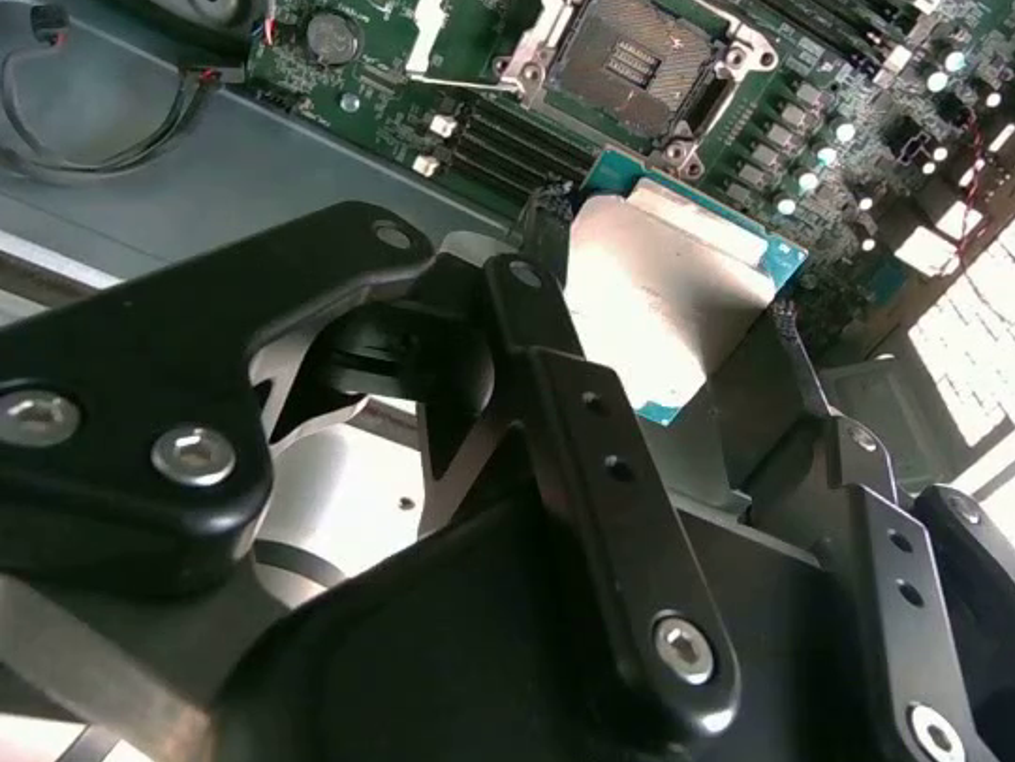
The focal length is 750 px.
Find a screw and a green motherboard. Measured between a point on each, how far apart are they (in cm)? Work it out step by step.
Screw: at (34, 416), depth ≈ 5.9 cm
Green motherboard: at (779, 40), depth ≈ 30.1 cm
Difference across the image ≈ 17.1 cm
Depth difference = 30.1 − 5.9 = 24.2 cm
Distance = √(difference across the image² + depth difference²) = √(17.1² + 24.2²) = 29.6 cm
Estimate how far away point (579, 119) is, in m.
0.321
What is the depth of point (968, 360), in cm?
29.7
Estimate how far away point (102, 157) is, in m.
0.244
